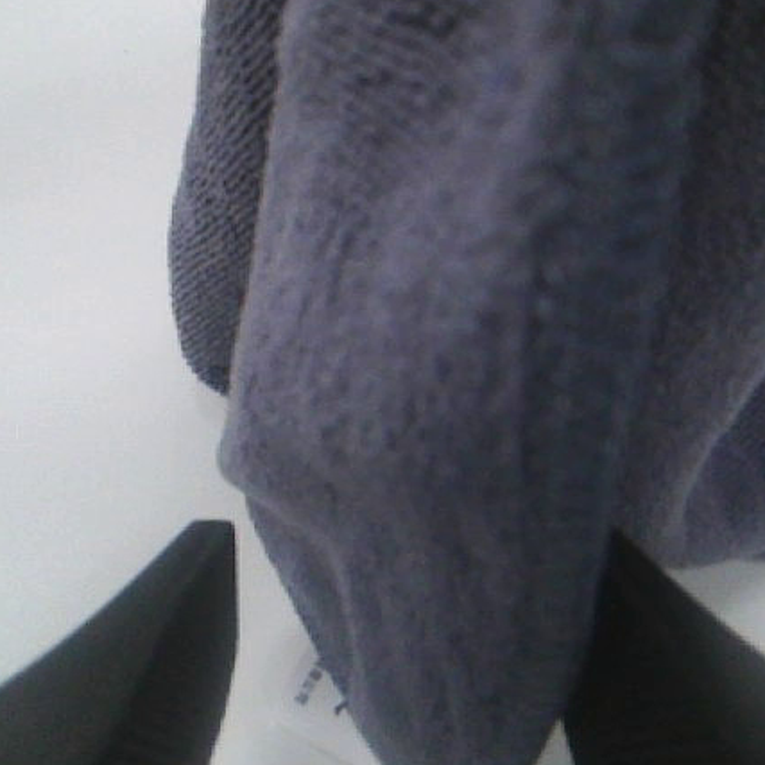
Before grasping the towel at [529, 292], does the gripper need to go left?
No

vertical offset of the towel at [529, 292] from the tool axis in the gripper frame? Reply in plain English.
On the wrist cam picture, the towel at [529, 292] is away from where the fingers aim, vertically, by 49 millimeters up.

